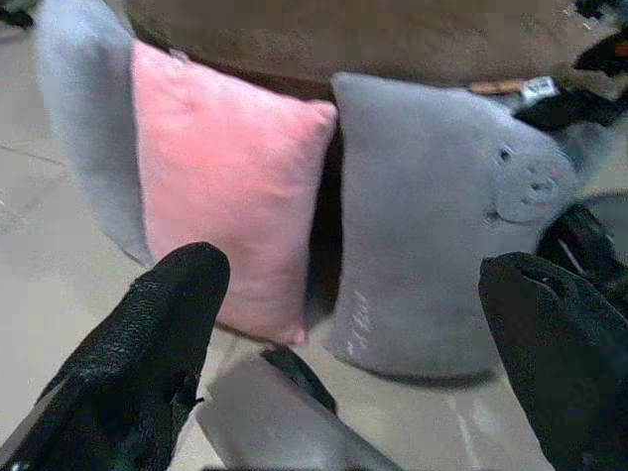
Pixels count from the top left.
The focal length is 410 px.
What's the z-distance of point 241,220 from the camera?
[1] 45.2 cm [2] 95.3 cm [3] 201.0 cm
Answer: 1
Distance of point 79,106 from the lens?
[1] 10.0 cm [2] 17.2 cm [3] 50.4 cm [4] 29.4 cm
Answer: 3
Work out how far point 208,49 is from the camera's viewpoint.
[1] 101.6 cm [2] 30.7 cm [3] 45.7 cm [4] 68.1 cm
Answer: 3
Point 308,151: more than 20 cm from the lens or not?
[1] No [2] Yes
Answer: 2
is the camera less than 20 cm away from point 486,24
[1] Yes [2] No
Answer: 2
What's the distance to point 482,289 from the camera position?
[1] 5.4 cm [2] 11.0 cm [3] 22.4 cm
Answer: 2
